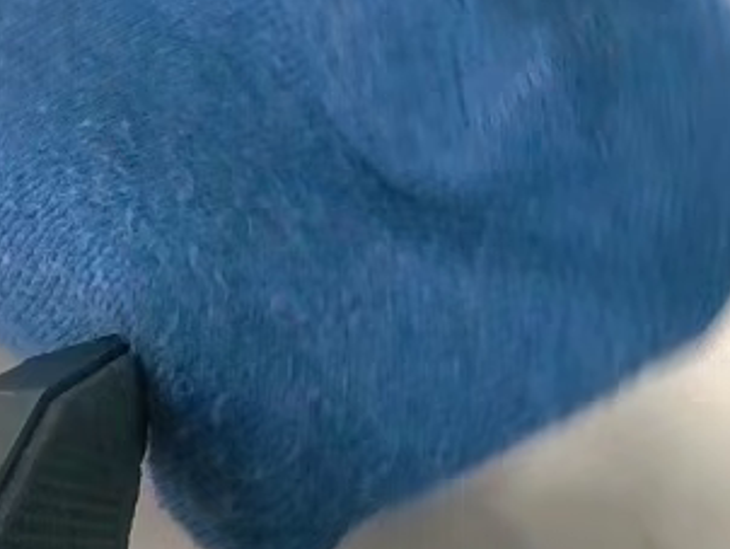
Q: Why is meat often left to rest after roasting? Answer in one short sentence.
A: Resting helps the meat keep more of its juices when it is cut.
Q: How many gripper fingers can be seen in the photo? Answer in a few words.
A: Just one finger
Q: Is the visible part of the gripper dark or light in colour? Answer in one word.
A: Dark
Q: How far from the camera would you say the blue sock at (317, 168) is?
A: The blue sock at (317, 168) sits 10.1 centimetres from the camera.
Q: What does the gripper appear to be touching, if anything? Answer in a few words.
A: A piece of blue fabric
